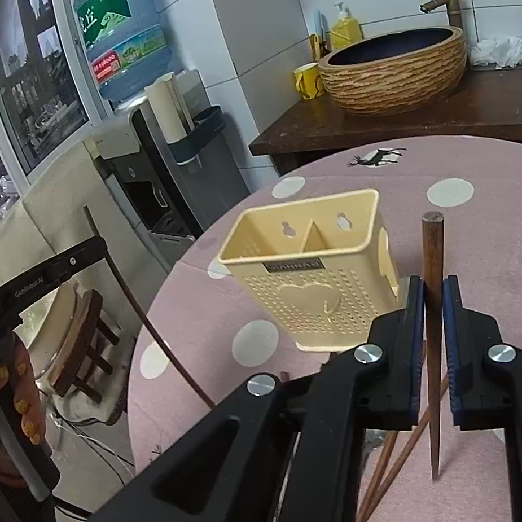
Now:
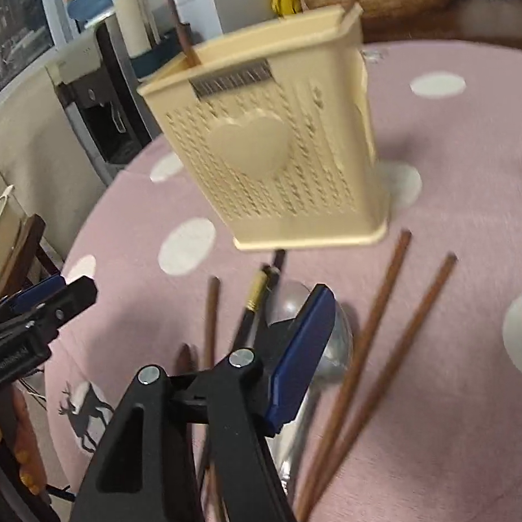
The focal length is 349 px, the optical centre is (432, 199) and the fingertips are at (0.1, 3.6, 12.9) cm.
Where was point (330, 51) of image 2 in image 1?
[363, 254]
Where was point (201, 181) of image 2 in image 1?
[272, 311]
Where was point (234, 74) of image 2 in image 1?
[296, 263]
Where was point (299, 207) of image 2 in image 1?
[346, 329]
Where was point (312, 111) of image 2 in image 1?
[352, 283]
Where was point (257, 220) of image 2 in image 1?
[315, 334]
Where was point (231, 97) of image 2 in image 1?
[294, 274]
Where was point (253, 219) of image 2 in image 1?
[311, 333]
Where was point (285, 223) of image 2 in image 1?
[335, 337]
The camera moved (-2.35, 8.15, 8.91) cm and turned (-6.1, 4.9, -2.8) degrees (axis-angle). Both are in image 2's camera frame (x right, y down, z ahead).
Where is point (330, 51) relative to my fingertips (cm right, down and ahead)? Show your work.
In image 1: (363, 254)
Lens distortion: too large to triangulate
Depth ≈ 15.1 cm
Right of the camera ≈ -4.9 cm
Down from the camera ≈ -7.1 cm
Offset = (right, down, depth) - fingertips = (-4.9, -7.1, 15.1) - (0.1, 3.6, 12.9) = (-5.0, -10.7, 2.2) cm
Between the fingers? no
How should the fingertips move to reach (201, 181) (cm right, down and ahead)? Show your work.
In image 1: (272, 311)
Lens distortion: too large to triangulate
Depth ≈ 20.4 cm
Right of the camera ≈ -16.1 cm
Down from the camera ≈ -1.2 cm
Offset = (right, down, depth) - fingertips = (-16.1, -1.2, 20.4) - (0.1, 3.6, 12.9) = (-16.2, -4.8, 7.5) cm
Between the fingers? no
